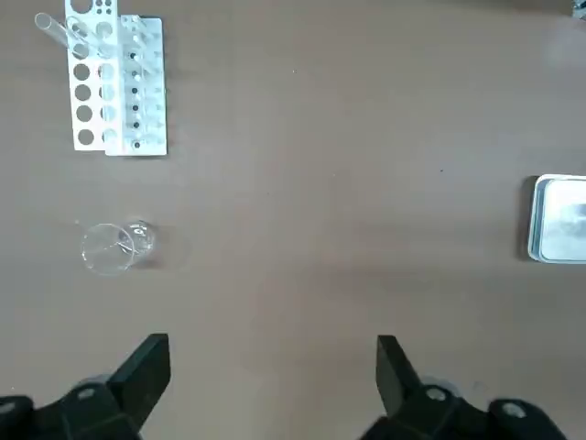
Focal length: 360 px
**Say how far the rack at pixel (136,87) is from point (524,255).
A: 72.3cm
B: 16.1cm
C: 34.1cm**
A

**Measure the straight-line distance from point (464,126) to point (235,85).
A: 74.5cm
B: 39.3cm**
B

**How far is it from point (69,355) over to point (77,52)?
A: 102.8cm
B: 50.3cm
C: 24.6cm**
B

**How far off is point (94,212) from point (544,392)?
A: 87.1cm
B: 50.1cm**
A

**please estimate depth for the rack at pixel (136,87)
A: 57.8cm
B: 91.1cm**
A

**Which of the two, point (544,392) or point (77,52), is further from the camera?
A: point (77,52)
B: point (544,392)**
B

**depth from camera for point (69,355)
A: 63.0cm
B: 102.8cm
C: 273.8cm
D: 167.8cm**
A

